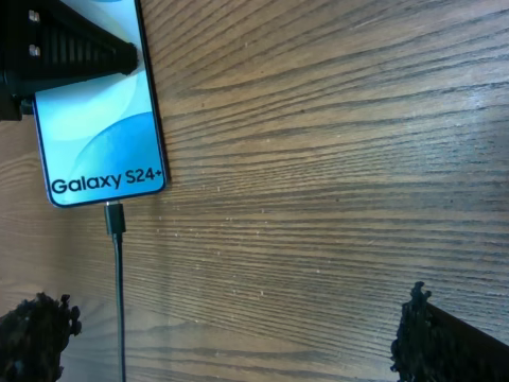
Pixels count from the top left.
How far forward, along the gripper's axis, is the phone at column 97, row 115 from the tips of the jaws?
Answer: Roughly 14.8 cm ahead of the tips.
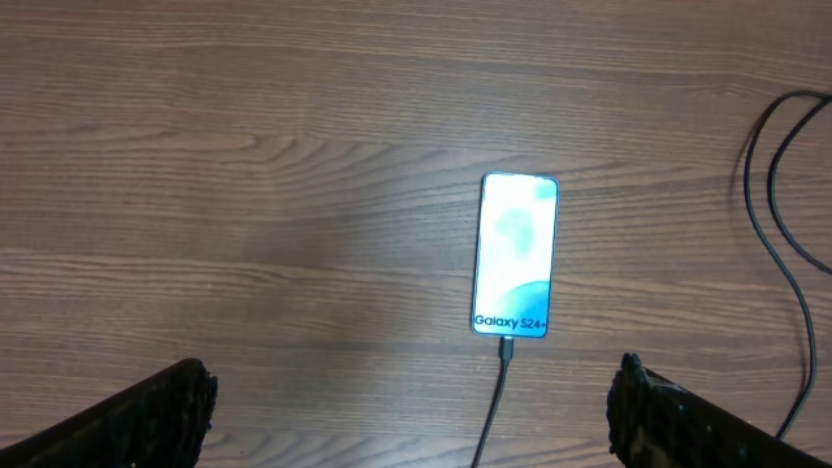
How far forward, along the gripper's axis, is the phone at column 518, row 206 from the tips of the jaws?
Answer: Roughly 31.3 cm ahead of the tips.
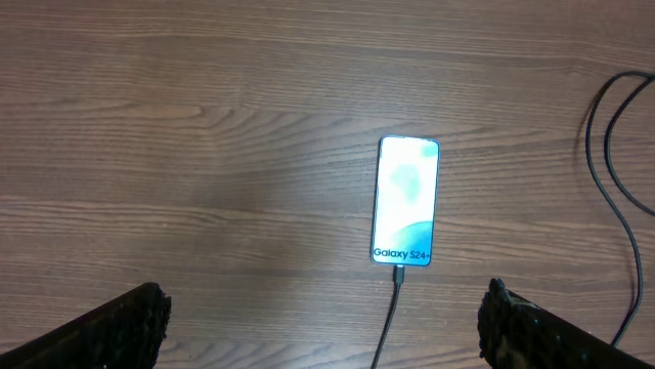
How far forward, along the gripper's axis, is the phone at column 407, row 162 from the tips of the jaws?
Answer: Roughly 31.3 cm ahead of the tips.
